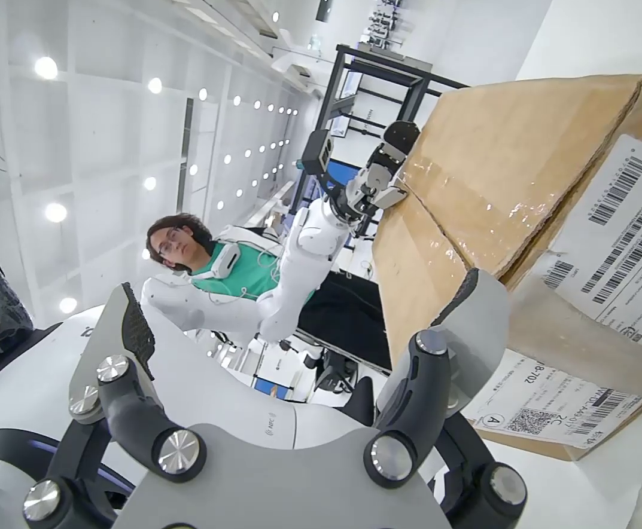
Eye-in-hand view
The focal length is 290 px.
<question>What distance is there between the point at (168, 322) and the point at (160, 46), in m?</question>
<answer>About 4.647 m</answer>
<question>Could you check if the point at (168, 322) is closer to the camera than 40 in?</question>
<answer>Yes</answer>
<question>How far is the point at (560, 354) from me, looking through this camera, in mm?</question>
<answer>About 174 mm</answer>
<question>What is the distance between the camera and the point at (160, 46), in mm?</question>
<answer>About 3487 mm</answer>
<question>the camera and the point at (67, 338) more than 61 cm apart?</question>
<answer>No</answer>
